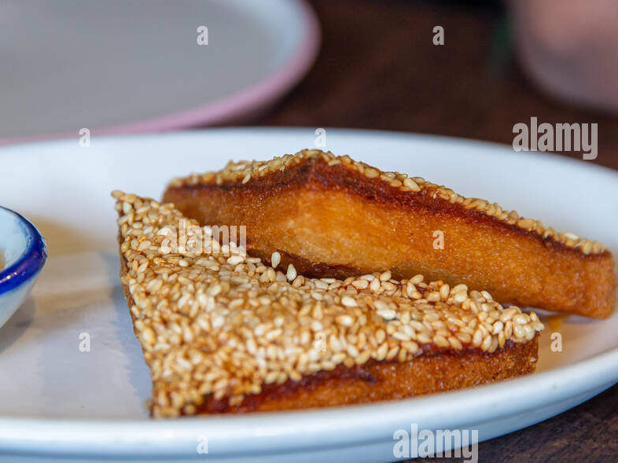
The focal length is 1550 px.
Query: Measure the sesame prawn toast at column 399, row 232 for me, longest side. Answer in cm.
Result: 9.5 cm
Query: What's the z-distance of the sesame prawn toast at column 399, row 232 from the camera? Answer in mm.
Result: 323 mm
